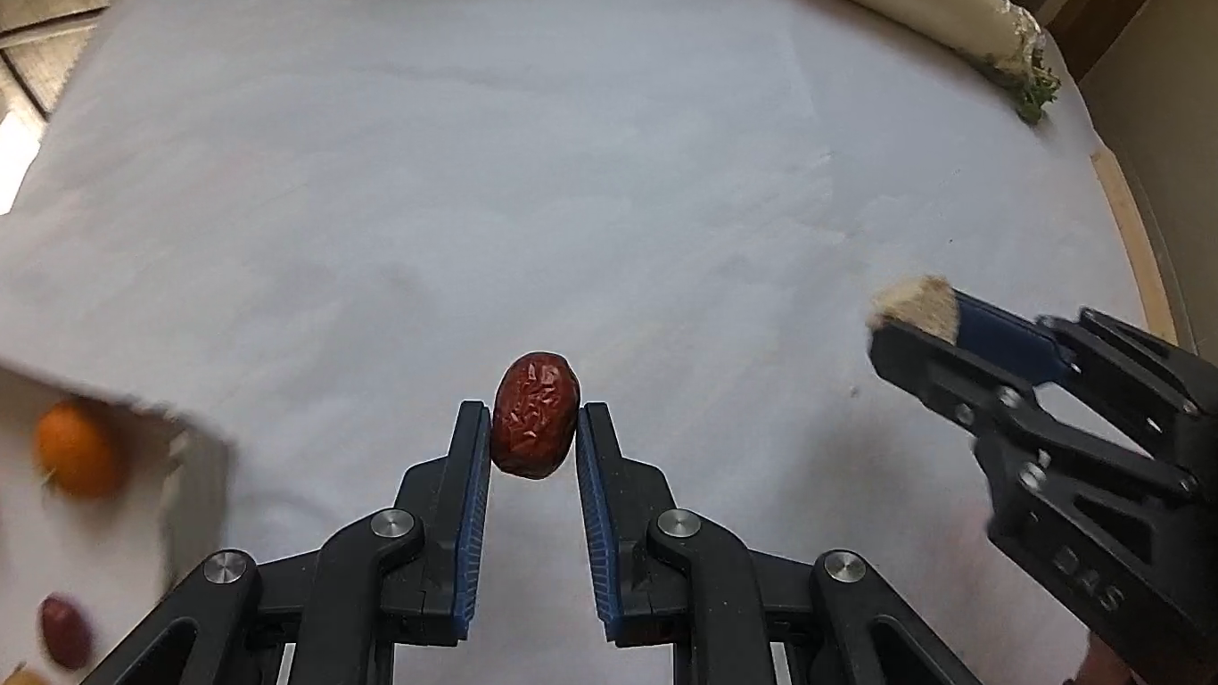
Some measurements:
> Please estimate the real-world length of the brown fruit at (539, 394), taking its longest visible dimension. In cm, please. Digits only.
2.8
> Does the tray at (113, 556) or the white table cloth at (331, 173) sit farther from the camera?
white table cloth
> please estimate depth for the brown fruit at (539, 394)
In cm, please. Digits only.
11.9
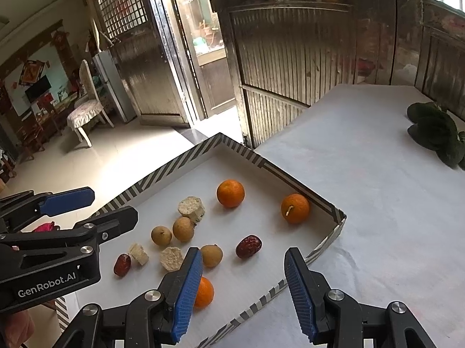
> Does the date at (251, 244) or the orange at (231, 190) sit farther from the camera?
orange
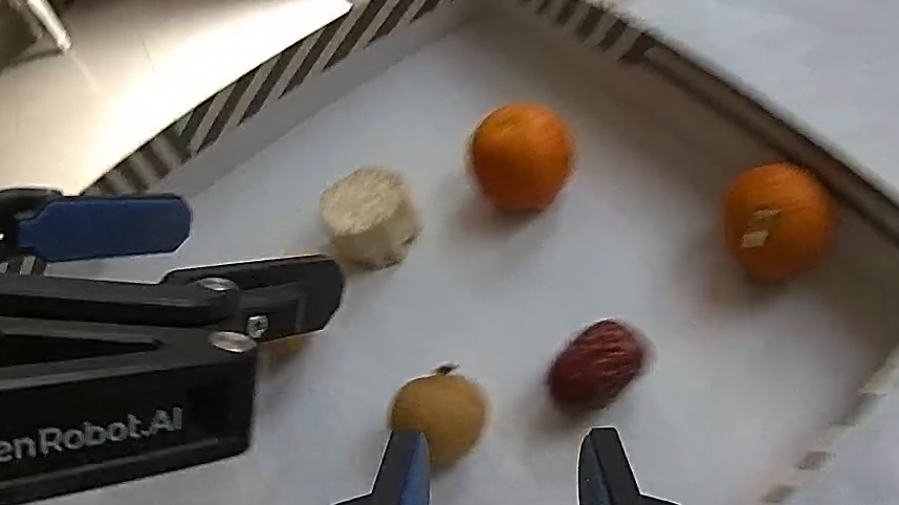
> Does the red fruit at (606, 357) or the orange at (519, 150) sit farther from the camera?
orange
